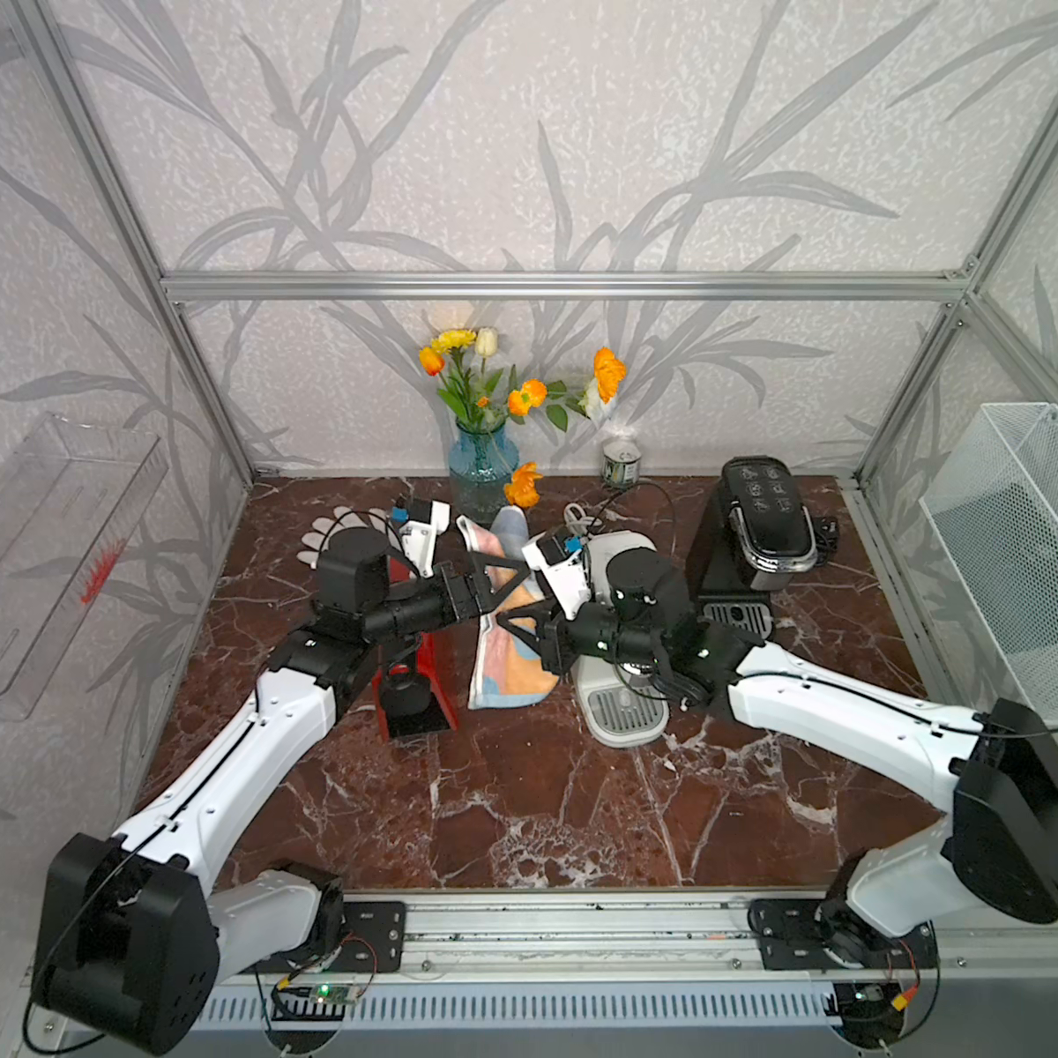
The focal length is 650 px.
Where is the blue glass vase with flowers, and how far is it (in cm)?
(486, 479), 107.8 cm
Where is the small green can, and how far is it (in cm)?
(622, 461), 118.0 cm
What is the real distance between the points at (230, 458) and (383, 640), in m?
0.713
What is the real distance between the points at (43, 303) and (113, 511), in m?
0.284
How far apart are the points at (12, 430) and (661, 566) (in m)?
0.720
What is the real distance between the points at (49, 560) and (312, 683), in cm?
45.6
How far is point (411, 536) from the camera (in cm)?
71.8
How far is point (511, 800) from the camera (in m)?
0.855
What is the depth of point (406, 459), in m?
1.258
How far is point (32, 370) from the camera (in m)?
0.746
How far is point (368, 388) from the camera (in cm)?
112.5
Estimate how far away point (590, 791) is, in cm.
86.5
